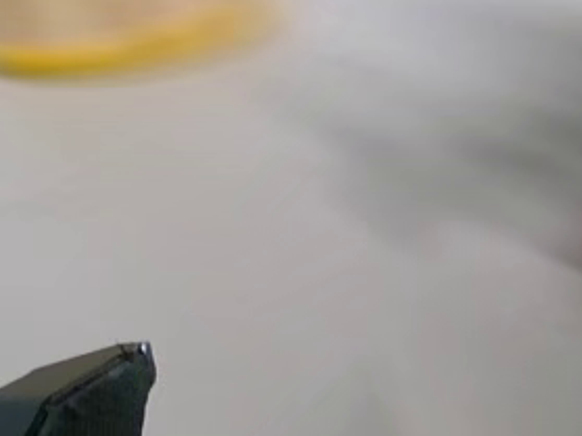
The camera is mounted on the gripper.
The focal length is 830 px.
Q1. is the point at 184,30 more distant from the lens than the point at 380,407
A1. Yes.

